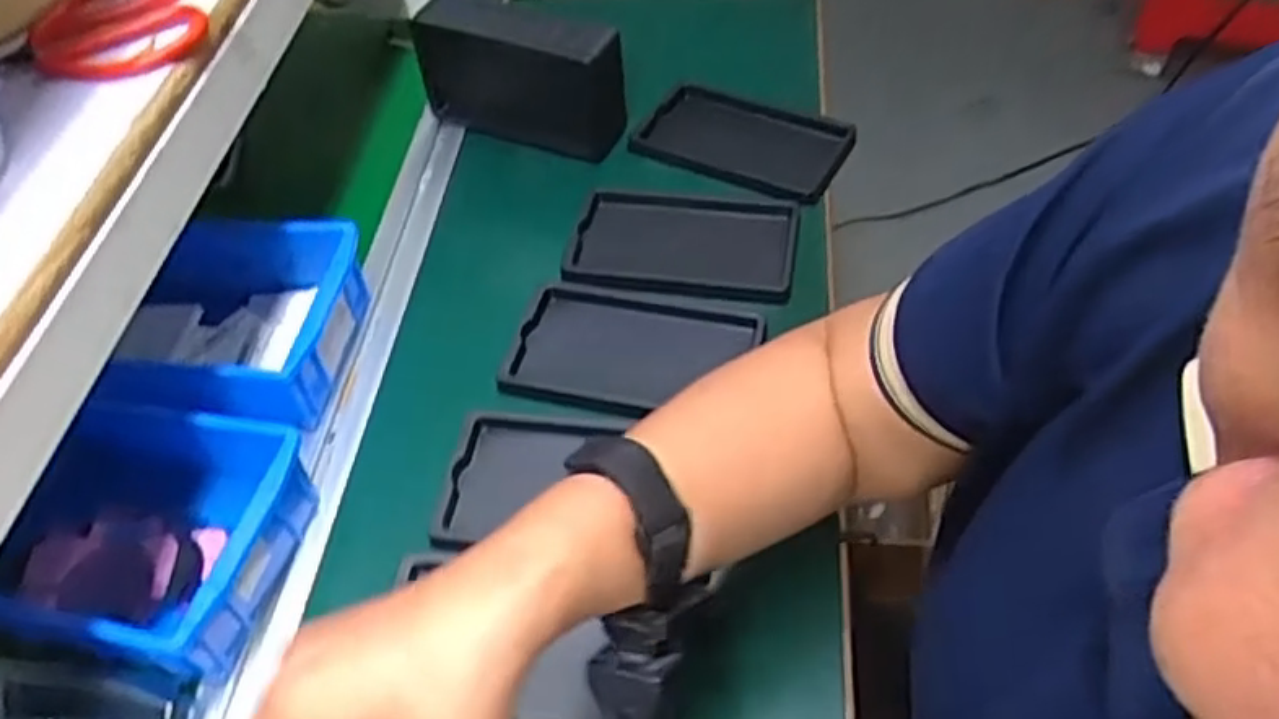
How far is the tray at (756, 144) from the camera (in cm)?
78.2
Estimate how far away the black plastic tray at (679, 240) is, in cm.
69.7
